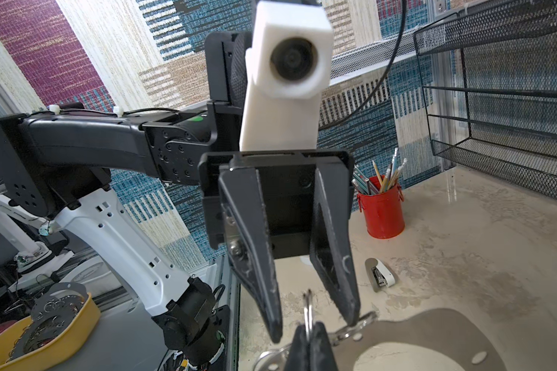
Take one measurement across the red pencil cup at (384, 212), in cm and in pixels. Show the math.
Real size: about 8.4 cm
Opposite edges: (365, 217), (401, 209)
Size in the image = sqrt((401 - 365)^2 + (217 - 209)^2) = 37 px
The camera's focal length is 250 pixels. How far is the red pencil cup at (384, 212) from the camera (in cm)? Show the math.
Depth = focal length * real size / size in the image = 250 * 8.4 / 37 = 56.8 cm
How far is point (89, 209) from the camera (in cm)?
34.0
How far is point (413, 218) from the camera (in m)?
0.629
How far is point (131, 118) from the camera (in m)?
0.283
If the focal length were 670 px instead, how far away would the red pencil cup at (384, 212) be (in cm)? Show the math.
Depth = focal length * real size / size in the image = 670 * 8.4 / 37 = 152.1 cm
